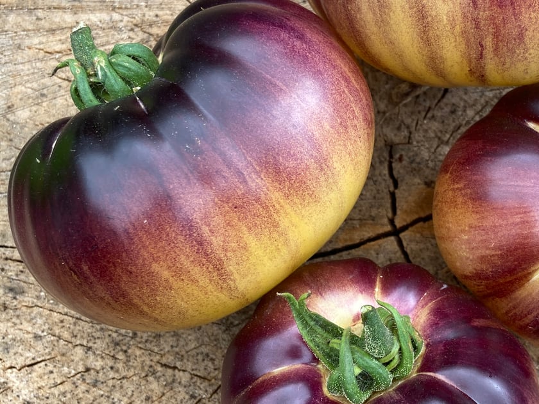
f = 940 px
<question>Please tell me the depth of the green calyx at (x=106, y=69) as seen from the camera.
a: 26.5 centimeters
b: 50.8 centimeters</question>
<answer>a</answer>
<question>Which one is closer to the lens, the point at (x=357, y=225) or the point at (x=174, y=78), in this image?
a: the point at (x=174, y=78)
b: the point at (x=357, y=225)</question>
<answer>a</answer>
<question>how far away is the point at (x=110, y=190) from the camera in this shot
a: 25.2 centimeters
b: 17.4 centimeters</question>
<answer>a</answer>
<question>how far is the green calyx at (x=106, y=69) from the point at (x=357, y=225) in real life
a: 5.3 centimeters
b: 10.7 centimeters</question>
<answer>b</answer>
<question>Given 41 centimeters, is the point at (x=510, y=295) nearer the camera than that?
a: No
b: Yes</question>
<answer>b</answer>
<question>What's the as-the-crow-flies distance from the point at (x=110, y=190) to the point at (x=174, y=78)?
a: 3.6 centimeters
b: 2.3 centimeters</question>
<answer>a</answer>
